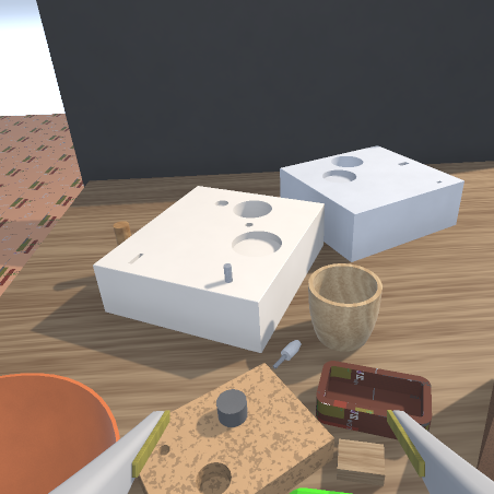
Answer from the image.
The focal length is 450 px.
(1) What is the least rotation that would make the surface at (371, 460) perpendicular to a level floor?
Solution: 90°
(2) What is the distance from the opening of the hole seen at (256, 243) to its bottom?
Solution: 9 millimetres
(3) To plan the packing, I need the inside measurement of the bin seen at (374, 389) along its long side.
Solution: 76 millimetres
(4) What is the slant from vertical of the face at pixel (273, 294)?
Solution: 0°
